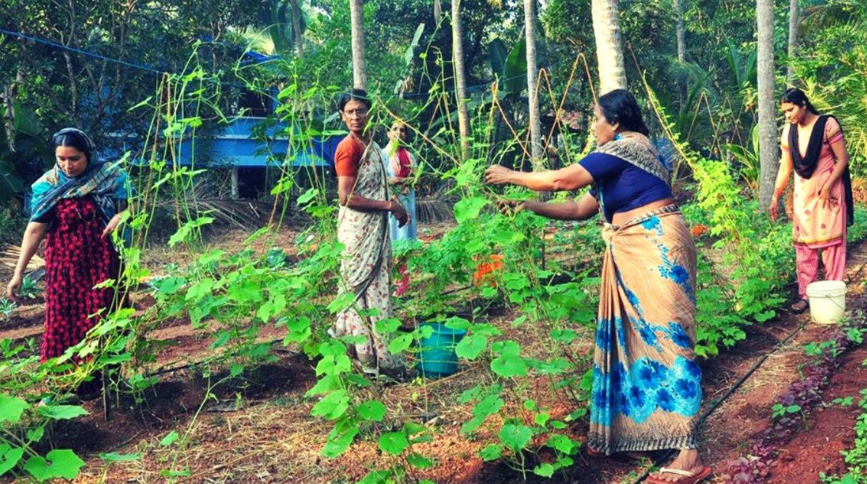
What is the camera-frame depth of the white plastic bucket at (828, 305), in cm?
539.8
